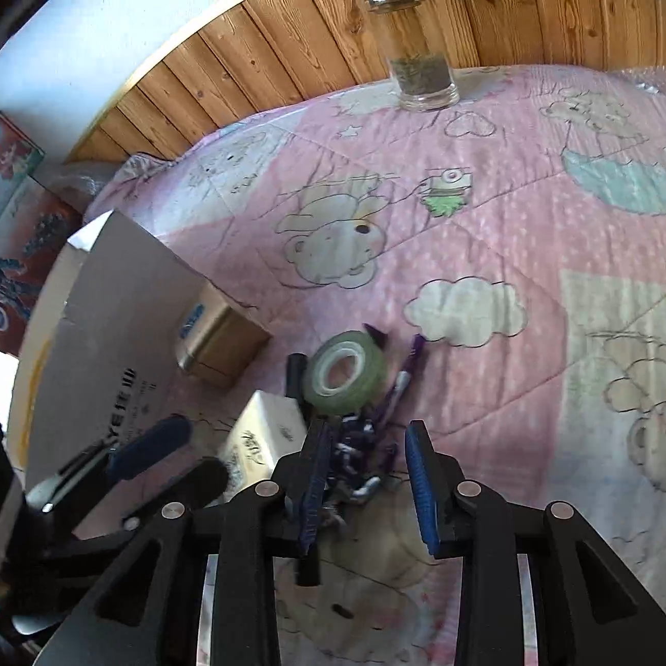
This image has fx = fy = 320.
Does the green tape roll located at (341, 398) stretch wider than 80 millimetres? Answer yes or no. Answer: no
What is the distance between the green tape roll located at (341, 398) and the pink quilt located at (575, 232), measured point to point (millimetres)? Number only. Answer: 178
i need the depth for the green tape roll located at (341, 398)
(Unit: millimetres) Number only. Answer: 162
